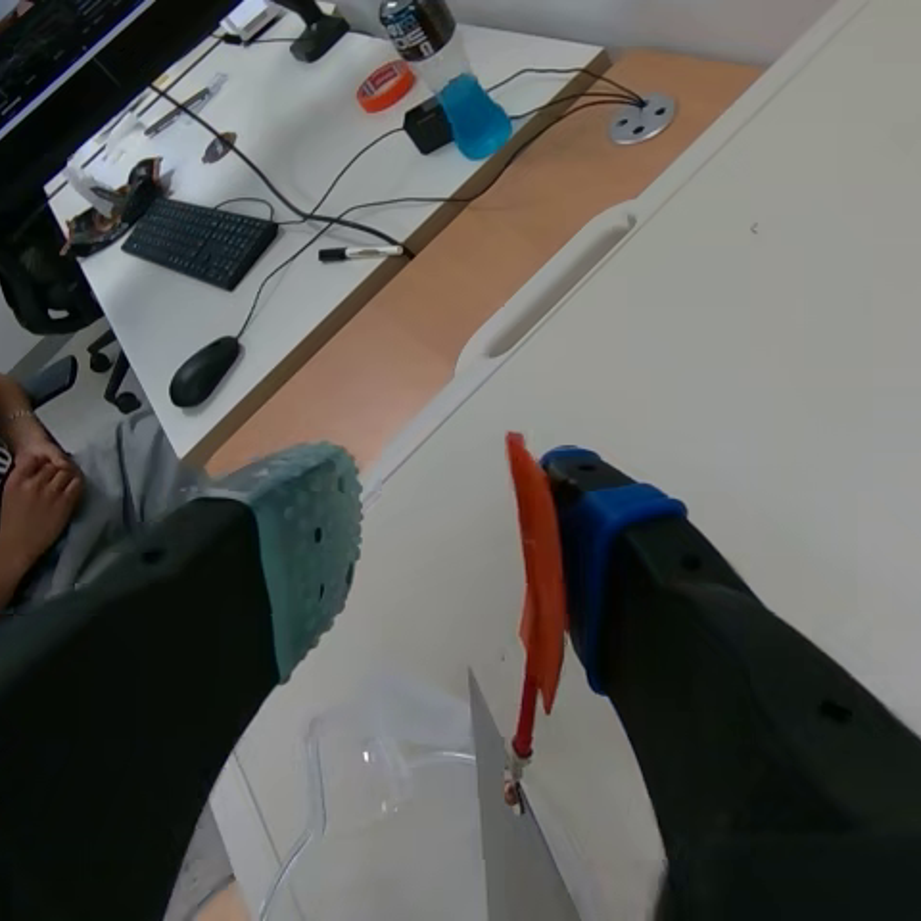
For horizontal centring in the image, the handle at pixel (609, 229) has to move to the left.
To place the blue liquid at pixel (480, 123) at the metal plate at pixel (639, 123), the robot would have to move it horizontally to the right in the image.
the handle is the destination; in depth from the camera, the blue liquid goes closer
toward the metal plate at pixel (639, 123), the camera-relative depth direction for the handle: farther
